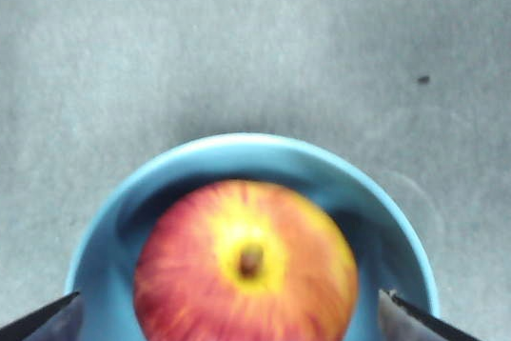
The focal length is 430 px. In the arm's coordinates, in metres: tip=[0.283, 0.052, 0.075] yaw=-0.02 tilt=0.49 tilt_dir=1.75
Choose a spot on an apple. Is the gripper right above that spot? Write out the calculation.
Apple: pixel (246, 289)
Going straight down, the gripper lands at: (236, 303)
Gap right in the picture ~ 0.004 m
Gap up in the picture ~ 0.005 m
Picture right, in the arm's axes = (cos(yaw), sin(yaw)) = (cos(-0.02), sin(-0.02)) = (1.000, -0.020)
Picture up, in the arm's axes = (-sin(yaw), cos(yaw)) = (0.020, 1.000)
Move = gap right * picture right + gap up * picture up = 0.004 * (1.000, -0.020) + 0.005 * (0.020, 1.000) = (0.004, 0.005) m
Goal = tip + move = (0.283, 0.052) + (0.004, 0.005) = (0.287, 0.057) m
Distance to move = sqrt(0.004**2 + 0.005**2) = 0.006 m
Lined up (within 0.02 m)? 0.006 < 0.02, so yes
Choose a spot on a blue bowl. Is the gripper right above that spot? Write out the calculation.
Blue bowl: pixel (114, 250)
Going straight down, the gripper lands at: (236, 303)
Gap right in the picture ~ -0.047 m
Gap up in the picture ~ 0.017 m
Picture right, in the arm's axes = (cos(yaw), sin(yaw)) = (cos(-0.02), sin(-0.02)) = (1.000, -0.020)
Picture up, in the arm's axes = (-sin(yaw), cos(yaw)) = (0.020, 1.000)
Move = gap right * picture right + gap up * picture up = -0.047 * (1.000, -0.020) + 0.017 * (0.020, 1.000) = (-0.047, 0.018) m
Goal = tip + move = (0.283, 0.052) + (-0.047, 0.018) = (0.236, 0.070) m
Distance to move = sqrt((-0.047)**2 + 0.018**2) = 0.050 m
Lined up (within 0.02 m)? 0.050 >= 0.02, so no
